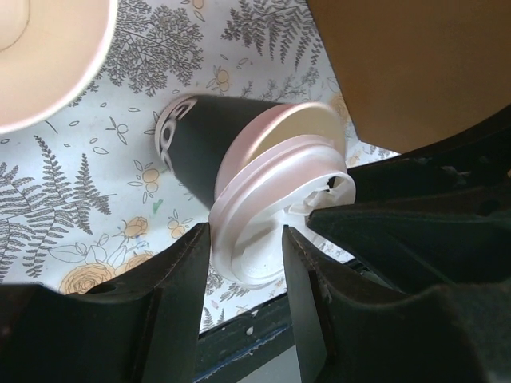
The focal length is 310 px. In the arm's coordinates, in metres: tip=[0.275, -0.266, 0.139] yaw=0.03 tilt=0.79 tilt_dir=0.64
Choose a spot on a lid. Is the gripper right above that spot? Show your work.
Lid: at (274, 193)
Where the gripper would land: (246, 232)
Gap right in the image ~ 0.007 m
Gap up in the image ~ 0.022 m
Image right, in the arm's axes = (cos(yaw), sin(yaw)) = (cos(0.03), sin(0.03)) = (1.000, 0.030)
Image up, in the arm's axes = (-sin(yaw), cos(yaw)) = (-0.030, 1.000)
Move = gap right * image right + gap up * image up = 0.007 * (1.000, 0.030) + 0.022 * (-0.030, 1.000) = (0.006, 0.022) m
New position = tip + move = (0.275, -0.266) + (0.006, 0.022) = (0.281, -0.244) m
Distance to move = sqrt(0.006**2 + 0.022**2) = 0.023 m
Lined up (within 0.02 m)? 0.023 >= 0.02, so no
